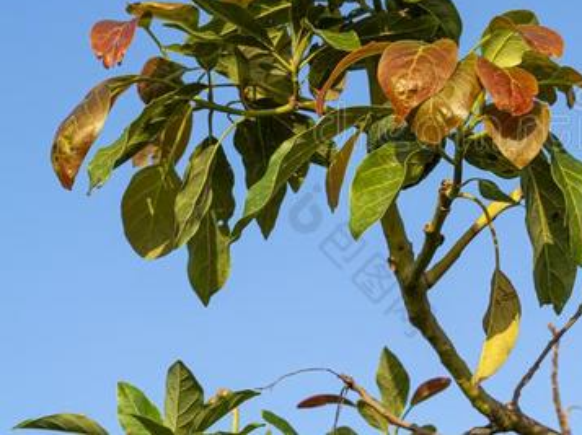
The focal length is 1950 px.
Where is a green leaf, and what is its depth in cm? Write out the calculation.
Location: (548, 237)
Edge pixels: (537, 158), (559, 311)
Size in pixels = sqrt((559 - 537)^2 + (311 - 158)^2) = 155 px
True size ≈ 18.0 cm
Depth = focal length * true size / size in pixels = 1950 * 18.0 / 155 = 226.5 cm
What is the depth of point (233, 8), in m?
2.27
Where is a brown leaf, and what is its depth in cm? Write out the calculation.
Location: (83, 129)
Edge pixels: (56, 175), (113, 79)
Size in pixels = sqrt((113 - 56)^2 + (175 - 79)^2) = 112 px
True size ≈ 13.0 cm
Depth = focal length * true size / size in pixels = 1950 * 13.0 / 112 = 226.3 cm
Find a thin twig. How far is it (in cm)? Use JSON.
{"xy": [551, 344], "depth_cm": 223.1}
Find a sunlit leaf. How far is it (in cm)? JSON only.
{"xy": [581, 202], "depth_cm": 215.7}
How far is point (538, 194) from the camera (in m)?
2.27
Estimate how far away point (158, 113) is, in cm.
238.0
